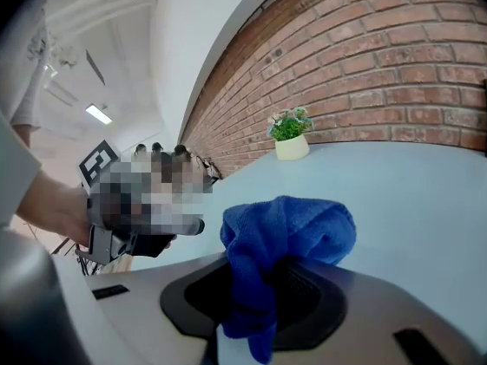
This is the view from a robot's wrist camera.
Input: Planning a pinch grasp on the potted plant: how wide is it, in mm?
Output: Approx. 127 millimeters.
